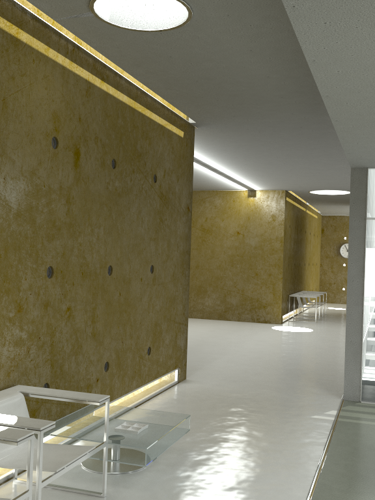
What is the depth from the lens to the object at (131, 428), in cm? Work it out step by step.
Edges: (115, 428), (148, 424)
Real span across the view ~ 25.1 cm
Apparent span = sqrt((148 - 115)**2 + (428 - 424)**2) = 33 px
Focal length ~ 580 px
Distance = focal length * real span / apparent span = 580 * 25.1 / 33 = 441.2 cm
